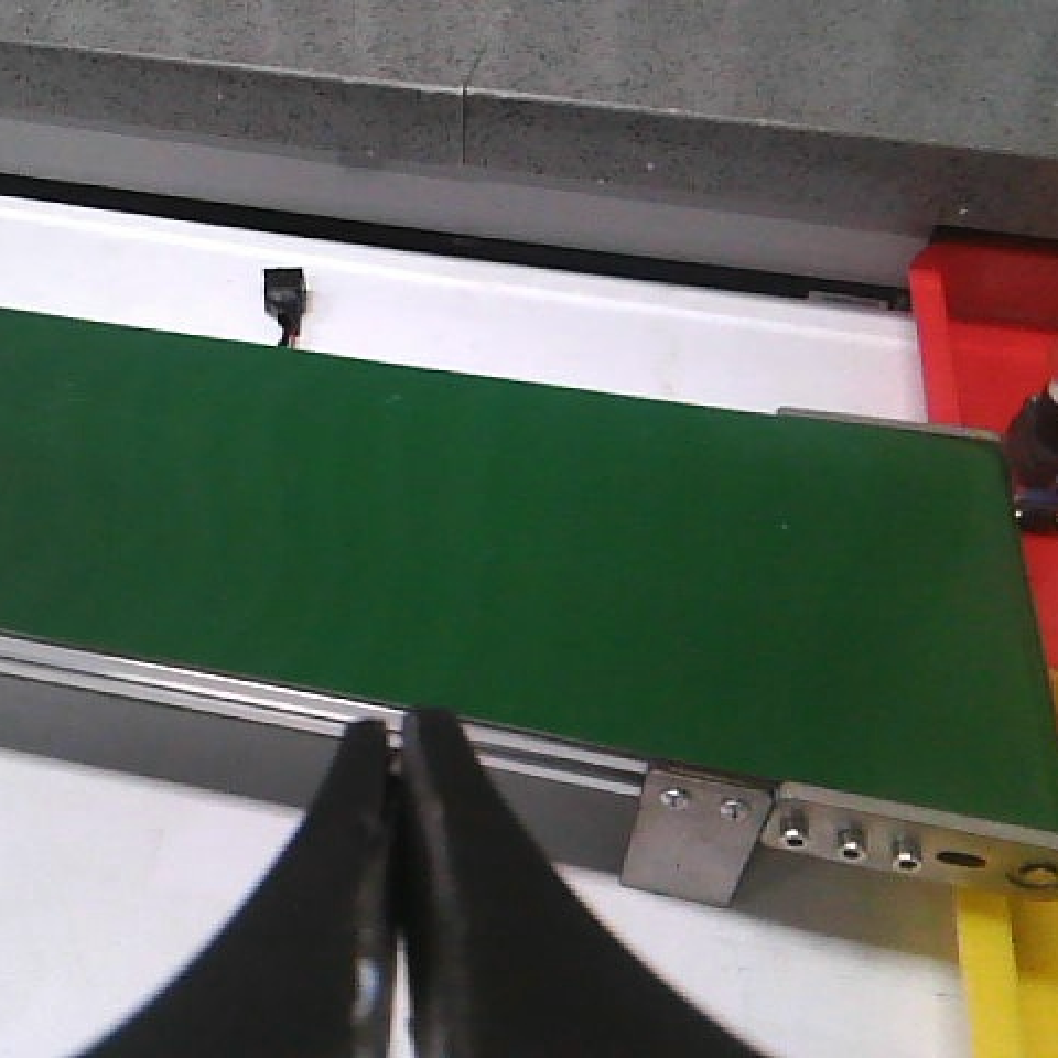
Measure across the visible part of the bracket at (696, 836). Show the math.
True size ~ 3.2 cm
Opposite edges: (635, 821), (750, 850)
Apparent size = sqrt((750 - 635)**2 + (850 - 821)**2) = 119 px
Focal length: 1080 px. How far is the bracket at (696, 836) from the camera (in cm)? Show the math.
Distance = focal length * true size / apparent size = 1080 * 3.2 / 119 = 29.0 cm
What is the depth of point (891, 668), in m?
0.31
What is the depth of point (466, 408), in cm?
38.9
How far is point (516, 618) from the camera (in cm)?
32.7
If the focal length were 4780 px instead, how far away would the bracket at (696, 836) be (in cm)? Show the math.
Distance = focal length * true size / apparent size = 4780 * 3.2 / 119 = 128.5 cm
